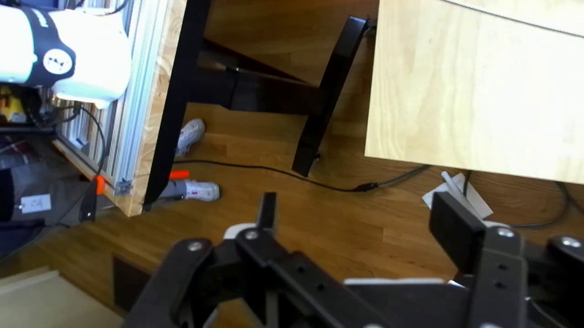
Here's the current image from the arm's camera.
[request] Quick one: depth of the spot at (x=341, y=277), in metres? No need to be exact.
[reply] about 1.45 metres
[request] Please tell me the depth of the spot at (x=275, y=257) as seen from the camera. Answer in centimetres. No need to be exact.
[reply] about 10 centimetres
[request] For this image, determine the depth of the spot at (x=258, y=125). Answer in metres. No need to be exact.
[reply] about 1.61 metres
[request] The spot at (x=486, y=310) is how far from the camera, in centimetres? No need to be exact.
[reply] about 7 centimetres
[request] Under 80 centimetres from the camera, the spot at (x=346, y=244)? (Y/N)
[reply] N
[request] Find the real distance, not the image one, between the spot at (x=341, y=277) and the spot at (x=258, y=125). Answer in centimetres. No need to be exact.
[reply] about 79 centimetres
